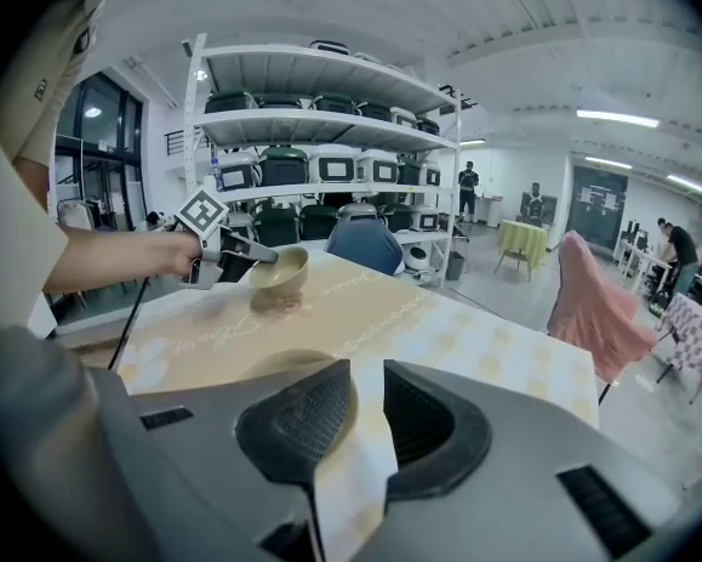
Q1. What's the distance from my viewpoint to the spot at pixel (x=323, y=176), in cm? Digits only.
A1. 102.4

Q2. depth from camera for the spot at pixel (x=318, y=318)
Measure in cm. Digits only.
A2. 32.5

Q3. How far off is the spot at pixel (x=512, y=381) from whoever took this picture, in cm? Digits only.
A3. 16.7

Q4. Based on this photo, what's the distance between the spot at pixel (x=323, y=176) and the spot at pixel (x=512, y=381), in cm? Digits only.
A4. 121.6

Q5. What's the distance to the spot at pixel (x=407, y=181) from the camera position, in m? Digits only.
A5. 1.336

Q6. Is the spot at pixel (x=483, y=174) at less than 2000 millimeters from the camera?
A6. no

